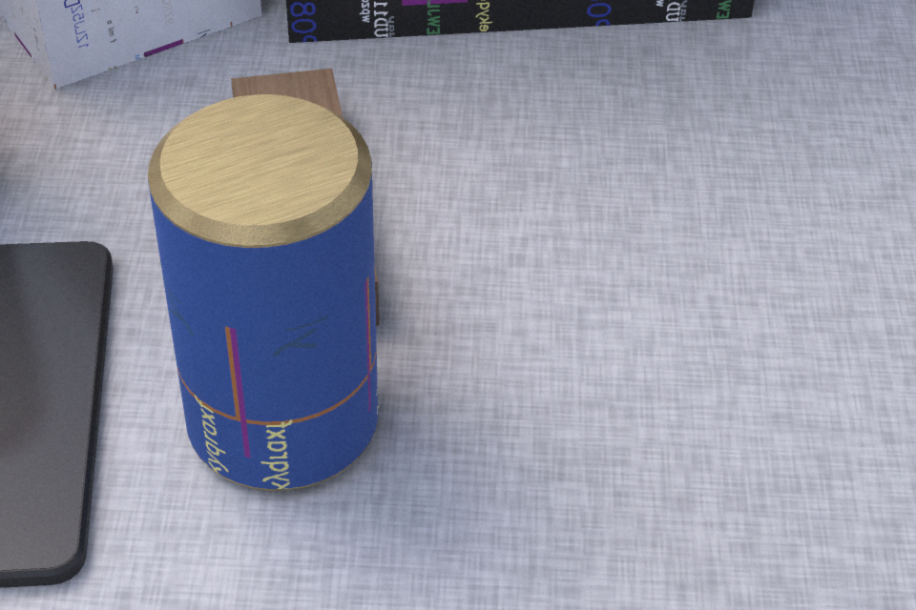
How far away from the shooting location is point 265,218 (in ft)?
1.561

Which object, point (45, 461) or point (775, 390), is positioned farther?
point (775, 390)

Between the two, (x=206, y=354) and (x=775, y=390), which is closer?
(x=206, y=354)

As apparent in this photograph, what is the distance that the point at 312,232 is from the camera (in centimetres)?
47.8

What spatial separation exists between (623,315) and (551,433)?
0.063 metres

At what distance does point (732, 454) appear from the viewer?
22.68 inches

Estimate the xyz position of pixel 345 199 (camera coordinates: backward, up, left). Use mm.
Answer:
(-484, 30, 32)

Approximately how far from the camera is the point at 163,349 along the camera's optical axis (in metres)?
0.605

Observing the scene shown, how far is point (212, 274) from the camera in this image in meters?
0.486

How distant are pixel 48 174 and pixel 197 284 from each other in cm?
20.1

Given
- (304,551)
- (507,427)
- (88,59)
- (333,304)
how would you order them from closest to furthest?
(333,304) → (304,551) → (507,427) → (88,59)

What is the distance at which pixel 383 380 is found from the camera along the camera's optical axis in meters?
0.596

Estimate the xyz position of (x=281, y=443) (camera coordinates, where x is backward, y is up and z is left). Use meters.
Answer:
(-0.539, -0.045, 0.056)

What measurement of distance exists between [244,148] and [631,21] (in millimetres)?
291

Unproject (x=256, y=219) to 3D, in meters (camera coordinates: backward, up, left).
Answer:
(-0.476, 0.024, 0.057)

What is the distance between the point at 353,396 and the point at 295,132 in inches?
3.62

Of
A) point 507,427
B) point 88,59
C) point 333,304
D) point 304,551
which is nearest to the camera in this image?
point 333,304

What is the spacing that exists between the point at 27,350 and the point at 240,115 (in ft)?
0.465

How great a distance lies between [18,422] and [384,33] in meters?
0.253

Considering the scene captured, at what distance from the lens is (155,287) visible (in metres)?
0.626

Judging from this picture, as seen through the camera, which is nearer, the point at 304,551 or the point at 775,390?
the point at 304,551

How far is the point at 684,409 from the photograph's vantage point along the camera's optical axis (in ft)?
1.934

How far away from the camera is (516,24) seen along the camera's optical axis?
73.4 centimetres
